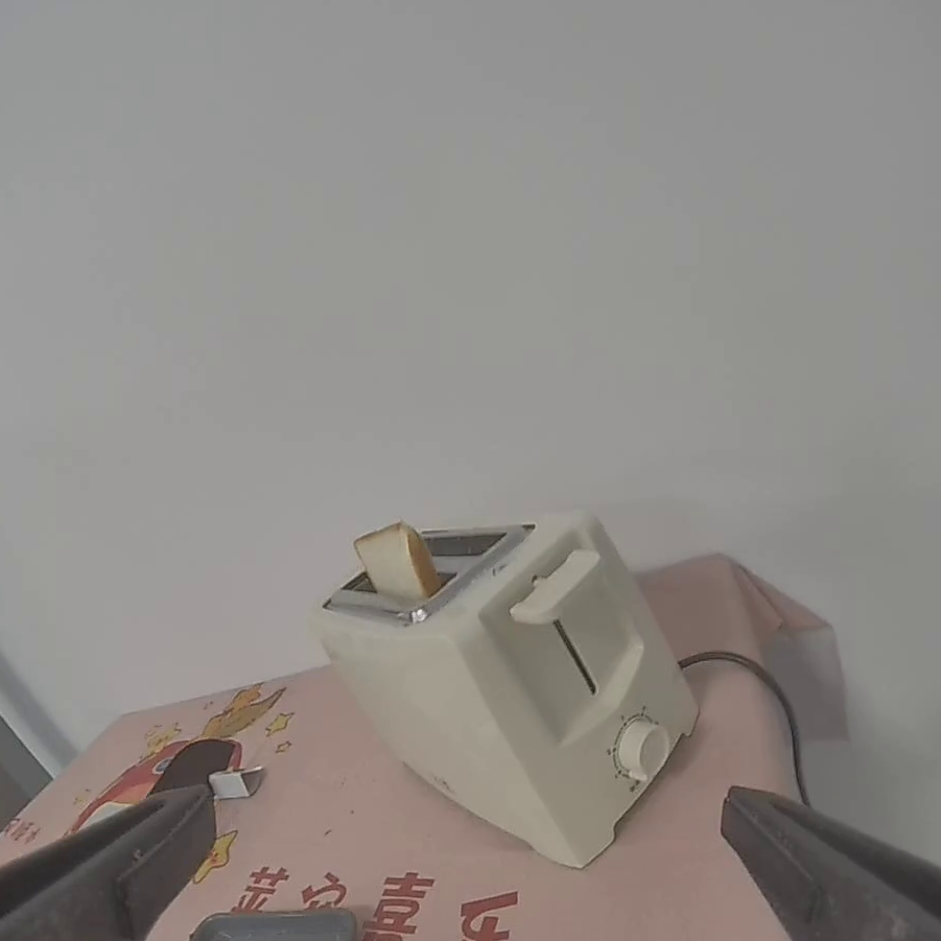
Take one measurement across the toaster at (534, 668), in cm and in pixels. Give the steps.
True size ≈ 21.1 cm
Endpoints: (359, 541), (664, 763)
Size in pixels = √((664 - 359)² + (763 - 541)²) = 377 px
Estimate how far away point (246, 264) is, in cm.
49.5
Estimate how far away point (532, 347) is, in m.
0.450
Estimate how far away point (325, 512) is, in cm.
59.7
